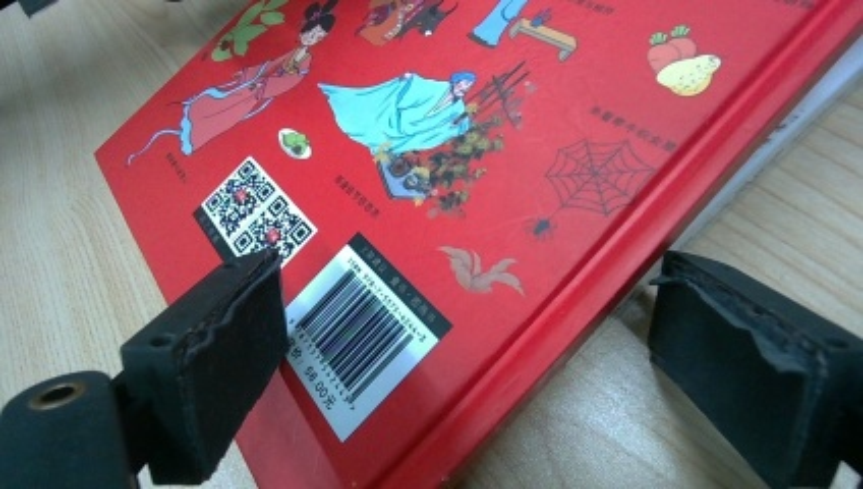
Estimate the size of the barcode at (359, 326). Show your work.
Actual size ~ 1.6 cm
Edges: (324, 361), (383, 305)
Size in pixels = sqrt((383 - 324)**2 + (361 - 305)**2) = 81 px
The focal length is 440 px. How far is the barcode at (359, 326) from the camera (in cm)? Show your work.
Depth = focal length * actual size / size in pixels = 440 * 1.6 / 81 = 8.7 cm
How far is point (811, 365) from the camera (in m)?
0.055
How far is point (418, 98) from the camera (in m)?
0.115
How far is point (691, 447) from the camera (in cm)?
9.0
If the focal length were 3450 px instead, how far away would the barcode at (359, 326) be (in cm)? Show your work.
Depth = focal length * actual size / size in pixels = 3450 * 1.6 / 81 = 68.1 cm
